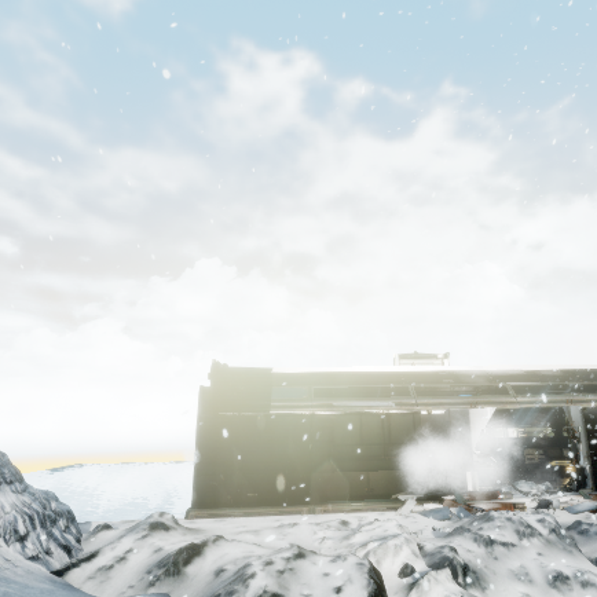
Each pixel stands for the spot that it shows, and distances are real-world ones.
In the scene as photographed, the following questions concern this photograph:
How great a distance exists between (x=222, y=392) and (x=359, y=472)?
17.5ft

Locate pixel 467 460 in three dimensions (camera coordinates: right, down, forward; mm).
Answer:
(5400, 5249, 13380)

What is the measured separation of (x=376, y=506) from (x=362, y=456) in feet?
5.17

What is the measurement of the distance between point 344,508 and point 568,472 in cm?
1342

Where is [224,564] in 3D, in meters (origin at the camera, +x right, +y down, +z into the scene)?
(-1.40, 5.32, 8.69)

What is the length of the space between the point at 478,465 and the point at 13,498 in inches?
477

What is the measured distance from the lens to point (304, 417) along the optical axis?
14.1 meters

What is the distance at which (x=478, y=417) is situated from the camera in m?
13.6

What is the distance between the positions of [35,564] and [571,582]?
10239 mm

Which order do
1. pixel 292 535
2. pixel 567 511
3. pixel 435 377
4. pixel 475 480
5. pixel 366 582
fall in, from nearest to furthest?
pixel 366 582 < pixel 292 535 < pixel 567 511 < pixel 475 480 < pixel 435 377

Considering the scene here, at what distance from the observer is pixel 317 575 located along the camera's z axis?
7977mm

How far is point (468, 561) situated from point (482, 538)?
2.59ft

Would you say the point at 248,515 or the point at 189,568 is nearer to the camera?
the point at 189,568

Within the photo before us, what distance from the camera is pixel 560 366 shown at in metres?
17.5

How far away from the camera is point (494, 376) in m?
16.9

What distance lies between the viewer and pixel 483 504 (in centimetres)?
1204

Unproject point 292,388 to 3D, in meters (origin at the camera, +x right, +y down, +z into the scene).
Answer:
(-0.13, 3.29, 15.42)

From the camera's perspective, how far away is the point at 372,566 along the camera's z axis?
813 centimetres

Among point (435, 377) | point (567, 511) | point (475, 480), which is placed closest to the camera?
point (567, 511)

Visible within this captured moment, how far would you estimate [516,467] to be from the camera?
2092 cm

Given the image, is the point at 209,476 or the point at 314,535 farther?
the point at 209,476

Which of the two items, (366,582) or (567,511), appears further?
(567,511)

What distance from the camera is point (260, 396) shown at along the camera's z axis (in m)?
15.1
